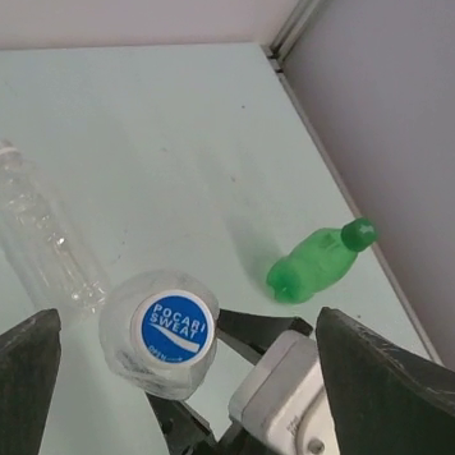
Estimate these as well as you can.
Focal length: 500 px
Find the true width of the green bottle. (Unit: cm) No need to be exact. Number only.
Answer:
6
What's farther from the viewpoint: the blue-and-white cap at pixel (174, 326) or the green bottle?
Answer:
green bottle
Please compute the straight-line distance between the green cap at pixel (362, 230) and the blue-and-white cap at pixel (174, 326). (Unit: cm) No need to be exact. Number only.
Answer:
36
Checking: how far is the green cap at pixel (362, 230) from my camera right now? (Unit: cm) No need to be exact. Number only.
Answer:
50
